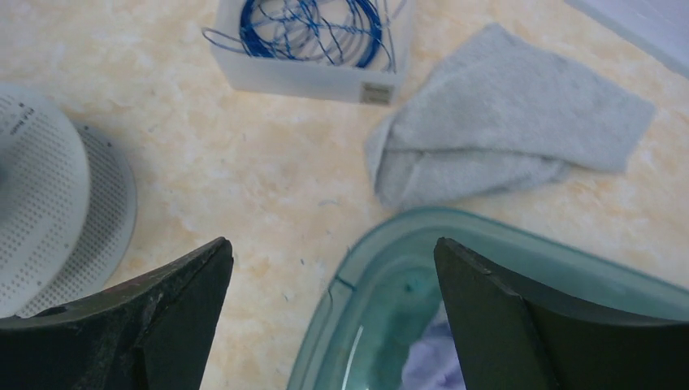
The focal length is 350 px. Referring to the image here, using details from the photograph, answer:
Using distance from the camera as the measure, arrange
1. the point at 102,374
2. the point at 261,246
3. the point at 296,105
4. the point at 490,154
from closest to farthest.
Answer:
the point at 102,374 < the point at 490,154 < the point at 261,246 < the point at 296,105

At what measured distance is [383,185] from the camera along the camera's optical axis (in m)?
0.33

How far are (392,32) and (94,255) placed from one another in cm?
35.4

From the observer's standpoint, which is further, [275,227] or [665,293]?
[275,227]

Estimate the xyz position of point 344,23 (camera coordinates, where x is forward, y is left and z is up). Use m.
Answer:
(0.366, 0.000, 0.182)

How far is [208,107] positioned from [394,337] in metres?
0.28

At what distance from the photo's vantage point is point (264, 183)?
33.2 cm

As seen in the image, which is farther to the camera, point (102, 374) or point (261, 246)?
point (261, 246)

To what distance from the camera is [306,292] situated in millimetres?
311

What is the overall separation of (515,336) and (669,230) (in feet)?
1.19

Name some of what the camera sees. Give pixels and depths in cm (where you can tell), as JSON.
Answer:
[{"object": "grey cloth", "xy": [504, 122], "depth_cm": 29.7}, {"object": "short thin dark strand", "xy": [340, 282]}, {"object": "teal tub", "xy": [382, 244], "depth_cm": 24.3}]

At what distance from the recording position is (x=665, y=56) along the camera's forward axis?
1.224 feet

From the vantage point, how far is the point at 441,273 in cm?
14.2

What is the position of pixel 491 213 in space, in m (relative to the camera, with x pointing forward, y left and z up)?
(0.330, -0.139, -0.015)

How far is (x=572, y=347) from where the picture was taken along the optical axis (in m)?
0.06

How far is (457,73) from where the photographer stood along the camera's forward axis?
31.8cm

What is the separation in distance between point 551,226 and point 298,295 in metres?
0.24

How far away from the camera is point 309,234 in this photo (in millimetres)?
322
